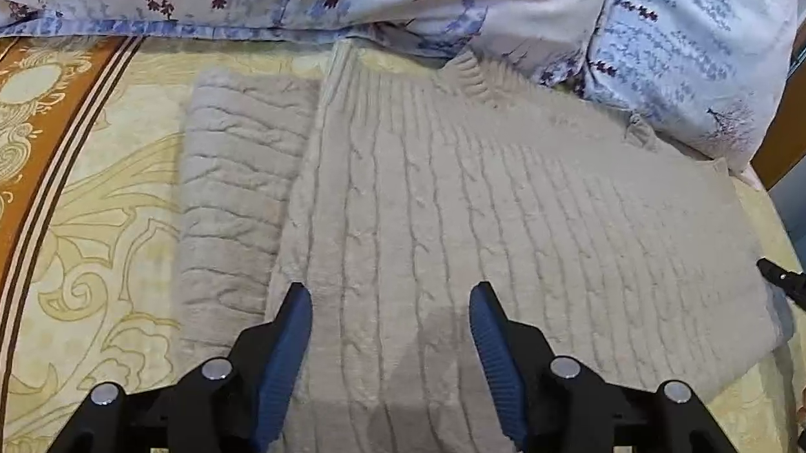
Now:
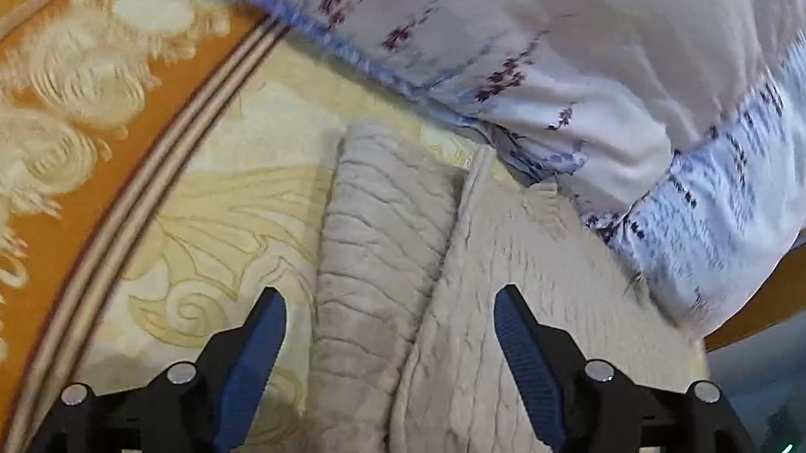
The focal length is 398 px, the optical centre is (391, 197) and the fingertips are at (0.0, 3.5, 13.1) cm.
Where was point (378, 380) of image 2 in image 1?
[237, 300]
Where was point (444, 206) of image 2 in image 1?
[302, 112]
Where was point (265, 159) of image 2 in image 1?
[129, 147]
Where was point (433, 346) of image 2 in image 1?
[293, 250]
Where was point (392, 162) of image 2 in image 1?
[223, 94]
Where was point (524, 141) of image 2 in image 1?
[416, 25]
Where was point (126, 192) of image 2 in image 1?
[27, 218]
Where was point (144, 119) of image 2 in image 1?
[32, 162]
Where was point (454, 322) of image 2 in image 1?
[319, 218]
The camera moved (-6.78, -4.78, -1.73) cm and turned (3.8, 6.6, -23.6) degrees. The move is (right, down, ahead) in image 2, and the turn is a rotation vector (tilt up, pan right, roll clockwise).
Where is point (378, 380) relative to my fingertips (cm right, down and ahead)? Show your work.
Match in image 1: (237, 300)
Lens distortion: small
With the camera's turn undone = (237, 300) rotated by (-3.8, -6.6, 23.6) degrees = (143, 249)
Shift in x = 143 - 378 = -235 px
Pixels from centre = 143 - 391 = -248 px
Depth = (focal length * move right - pixels from centre * move ahead) / shift = (398 * (-6.78) - (-248) * (-1.73)) / (-235) = (-2698.44 - 429.04) / (-235) = -3127.48 / (-235) = 13.3 cm
Right of the camera ≈ -0.5 cm
Down from the camera ≈ 6.6 cm
Offset = (right, down, depth) - fingertips = (-0.5, 6.6, 13.3) - (0.0, 3.5, 13.1) = (-0.5, 3.1, 0.2) cm
Between the fingers? no
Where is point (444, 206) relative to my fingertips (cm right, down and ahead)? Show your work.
Match in image 1: (302, 112)
Lens distortion: small
With the camera's turn undone = (302, 112) rotated by (-3.8, -6.6, 23.6) degrees = (293, 99)
Shift in x = 293 - 444 = -151 px
Pixels from centre = 293 - 391 = -98 px
Depth = (focal length * move right - pixels from centre * move ahead) / shift = (398 * (-6.78) - (-98) * (-1.73)) / (-151) = (-2698.44 - 169.54) / (-151) = -2867.98 / (-151) = 19.0 cm
Right of the camera = (x - centre x) * depth / focal length = (444 - 391) * 19.0 / 398 = 2.5 cm
Down from the camera = (y - centre y) * depth / focal length = (206 - 197) * 19.0 / 398 = 0.4 cm
Offset = (right, down, depth) - fingertips = (2.5, 0.4, 19.0) - (0.0, 3.5, 13.1) = (2.5, -3.1, 5.9) cm
Between the fingers? no
